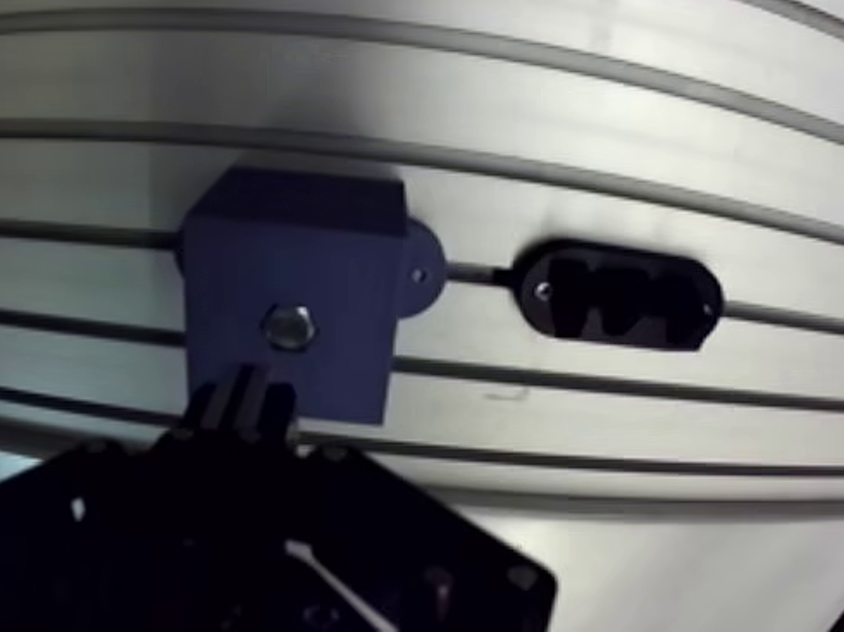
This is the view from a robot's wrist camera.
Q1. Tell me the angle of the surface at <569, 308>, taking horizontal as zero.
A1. Approx. 19°

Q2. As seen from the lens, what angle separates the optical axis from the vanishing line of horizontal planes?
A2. Approx. 63°

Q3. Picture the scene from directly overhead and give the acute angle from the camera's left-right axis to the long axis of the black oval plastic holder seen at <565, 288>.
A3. Approx. 2°

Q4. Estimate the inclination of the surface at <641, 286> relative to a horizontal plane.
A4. Approx. 39°

